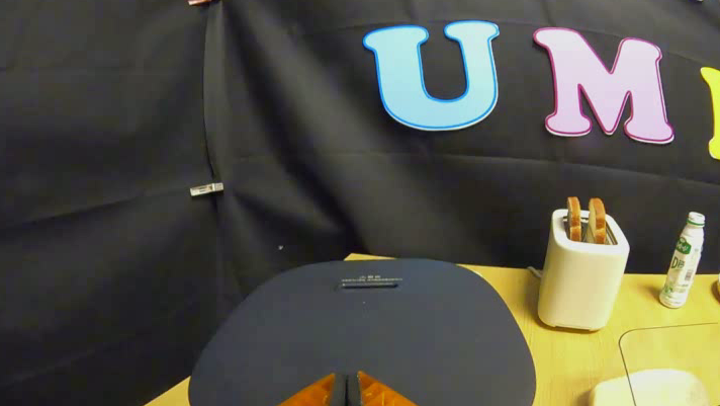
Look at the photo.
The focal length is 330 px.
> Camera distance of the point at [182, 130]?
31.9 in
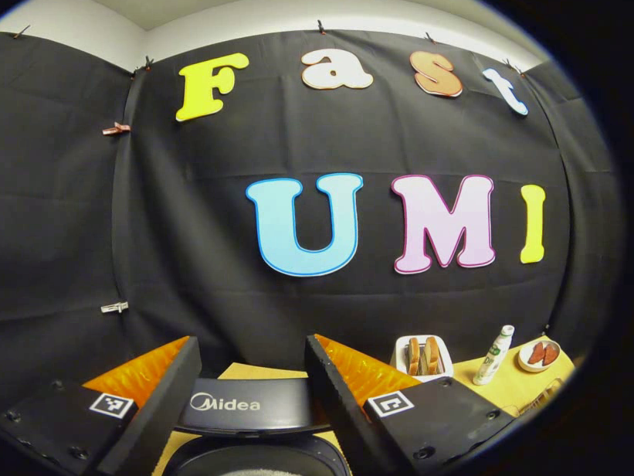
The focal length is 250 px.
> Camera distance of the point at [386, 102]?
25.9 in
